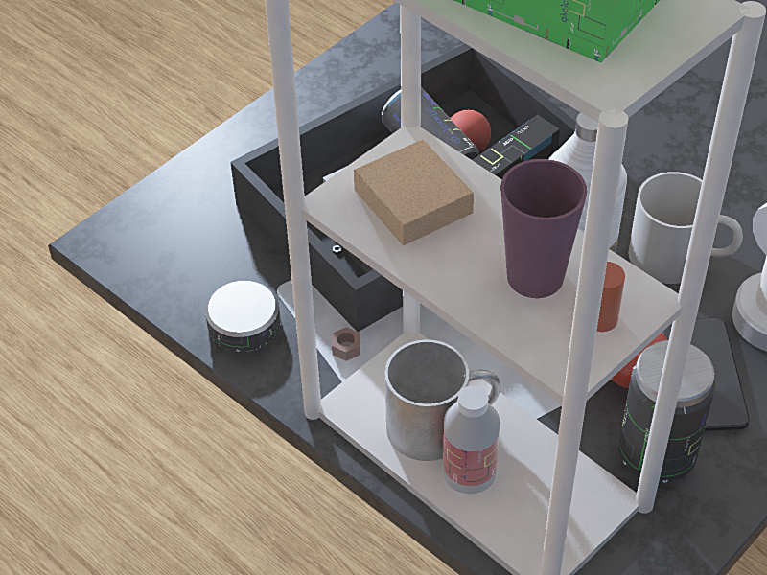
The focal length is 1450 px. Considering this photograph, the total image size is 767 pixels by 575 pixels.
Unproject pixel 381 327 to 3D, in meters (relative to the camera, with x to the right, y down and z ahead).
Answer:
(-0.003, 0.046, 1.687)

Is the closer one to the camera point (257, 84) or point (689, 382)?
point (689, 382)

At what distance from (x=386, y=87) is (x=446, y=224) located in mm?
554

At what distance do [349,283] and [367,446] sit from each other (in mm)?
190

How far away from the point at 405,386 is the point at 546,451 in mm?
167

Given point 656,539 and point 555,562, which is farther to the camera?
point 656,539

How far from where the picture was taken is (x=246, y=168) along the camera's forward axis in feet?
5.76

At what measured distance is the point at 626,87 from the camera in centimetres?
98.0

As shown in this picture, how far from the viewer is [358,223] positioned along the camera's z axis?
1340 mm

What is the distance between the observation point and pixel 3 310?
107.66 inches

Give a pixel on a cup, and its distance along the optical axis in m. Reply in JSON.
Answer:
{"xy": [539, 237], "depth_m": 1.206}

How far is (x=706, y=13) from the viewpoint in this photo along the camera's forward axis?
1030 millimetres

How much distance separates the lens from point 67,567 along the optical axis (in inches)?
93.25

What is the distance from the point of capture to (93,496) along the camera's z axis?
2.46m

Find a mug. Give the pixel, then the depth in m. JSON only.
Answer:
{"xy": [663, 240], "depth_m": 1.673}

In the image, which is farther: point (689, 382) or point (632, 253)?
point (632, 253)

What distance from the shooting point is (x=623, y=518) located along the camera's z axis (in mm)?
1498

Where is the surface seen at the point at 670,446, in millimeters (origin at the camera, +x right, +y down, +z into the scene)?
(294, 162, 1484)

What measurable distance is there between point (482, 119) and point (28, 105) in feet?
5.13
